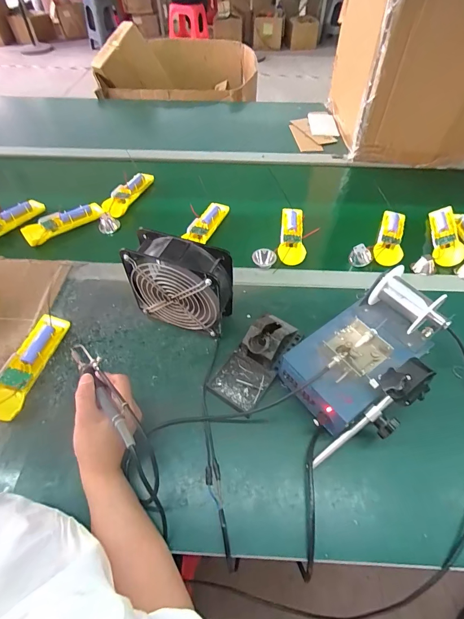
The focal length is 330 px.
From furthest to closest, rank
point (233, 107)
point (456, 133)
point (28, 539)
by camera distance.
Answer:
point (233, 107) → point (456, 133) → point (28, 539)

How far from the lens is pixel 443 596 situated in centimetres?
88.4

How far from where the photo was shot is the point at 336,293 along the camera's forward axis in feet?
1.923

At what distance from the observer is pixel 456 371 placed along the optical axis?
48.8 cm

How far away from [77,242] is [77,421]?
395 mm

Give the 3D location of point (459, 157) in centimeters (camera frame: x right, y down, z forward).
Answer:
(55.0, -36.7, 79.3)

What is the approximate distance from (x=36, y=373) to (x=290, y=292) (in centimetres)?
40.7

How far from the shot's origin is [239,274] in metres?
0.601

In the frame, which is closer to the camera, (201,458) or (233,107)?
(201,458)

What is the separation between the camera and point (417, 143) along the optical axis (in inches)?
30.74

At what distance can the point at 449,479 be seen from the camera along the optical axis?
0.404 meters

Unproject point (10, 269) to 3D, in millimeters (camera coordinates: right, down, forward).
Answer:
(-359, -64, 531)

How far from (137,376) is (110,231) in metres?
0.323

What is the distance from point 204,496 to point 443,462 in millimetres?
303

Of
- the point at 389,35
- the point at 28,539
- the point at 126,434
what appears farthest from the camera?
the point at 389,35

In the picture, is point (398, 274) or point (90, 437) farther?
point (398, 274)

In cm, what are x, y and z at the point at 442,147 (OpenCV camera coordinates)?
(50.3, -38.6, 78.3)

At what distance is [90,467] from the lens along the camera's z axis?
341 mm

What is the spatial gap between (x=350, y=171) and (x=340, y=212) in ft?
0.374

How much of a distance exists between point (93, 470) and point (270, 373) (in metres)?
0.251

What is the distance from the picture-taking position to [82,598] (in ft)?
0.649

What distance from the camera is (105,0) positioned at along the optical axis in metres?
1.708

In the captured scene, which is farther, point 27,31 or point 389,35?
point 27,31
